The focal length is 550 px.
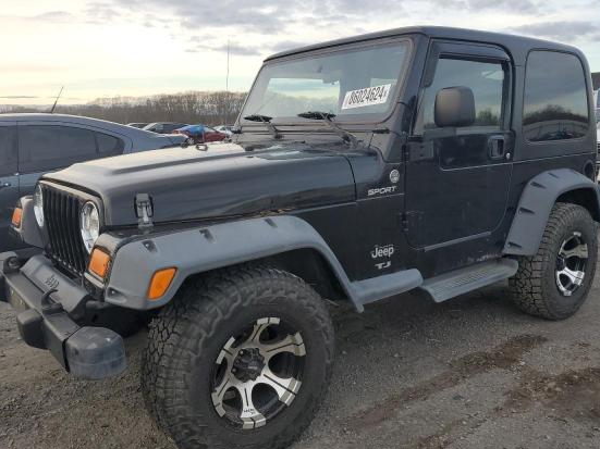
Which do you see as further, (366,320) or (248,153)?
(366,320)

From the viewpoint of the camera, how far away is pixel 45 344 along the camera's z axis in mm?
2516

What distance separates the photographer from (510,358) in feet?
11.9

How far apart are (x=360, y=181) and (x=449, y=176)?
0.73 meters

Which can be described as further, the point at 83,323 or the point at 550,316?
the point at 550,316

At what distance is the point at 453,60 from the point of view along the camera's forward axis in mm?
3433

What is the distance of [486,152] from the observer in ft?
11.9

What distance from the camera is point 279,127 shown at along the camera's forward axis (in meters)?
3.74

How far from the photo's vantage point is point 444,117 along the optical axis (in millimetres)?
3075

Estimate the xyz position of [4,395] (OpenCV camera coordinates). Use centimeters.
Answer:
(-175, 101, 328)

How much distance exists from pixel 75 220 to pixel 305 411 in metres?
1.49

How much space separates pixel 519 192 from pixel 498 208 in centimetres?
28

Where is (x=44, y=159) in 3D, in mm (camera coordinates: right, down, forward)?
(-2596, -663, 5606)

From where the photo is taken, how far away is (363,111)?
10.8 ft

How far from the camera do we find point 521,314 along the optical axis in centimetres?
435

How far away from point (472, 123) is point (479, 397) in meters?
1.62

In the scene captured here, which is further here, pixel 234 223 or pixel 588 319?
pixel 588 319

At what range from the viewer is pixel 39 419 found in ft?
9.94

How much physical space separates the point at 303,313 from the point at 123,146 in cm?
410

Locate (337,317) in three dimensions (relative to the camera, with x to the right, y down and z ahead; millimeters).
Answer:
(295, 744, 4332)

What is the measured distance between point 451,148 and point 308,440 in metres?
1.92

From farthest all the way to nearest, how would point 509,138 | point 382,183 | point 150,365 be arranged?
point 509,138 > point 382,183 > point 150,365

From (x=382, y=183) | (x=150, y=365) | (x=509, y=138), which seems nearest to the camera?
(x=150, y=365)
